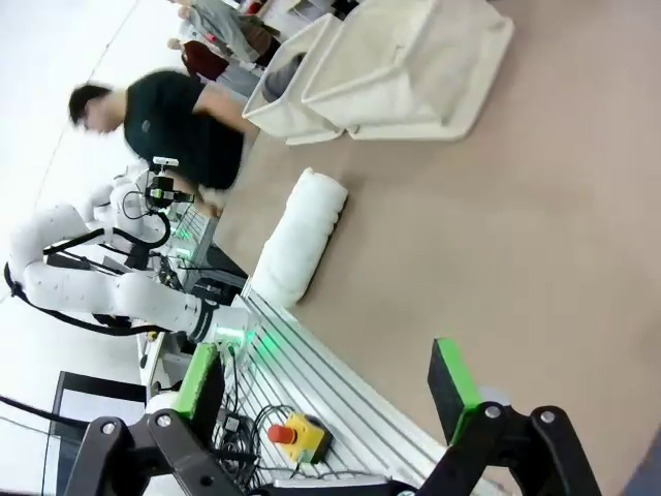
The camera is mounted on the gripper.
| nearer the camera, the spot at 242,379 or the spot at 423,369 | The spot at 423,369 |
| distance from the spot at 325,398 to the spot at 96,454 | 65.2 centimeters |
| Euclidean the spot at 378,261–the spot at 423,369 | 16.3 centimeters |
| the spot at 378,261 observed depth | 47.6 centimeters |
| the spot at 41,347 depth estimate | 315.5 centimeters |
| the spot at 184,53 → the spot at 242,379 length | 479.7 centimeters |
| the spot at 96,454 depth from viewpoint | 7.2 centimeters |
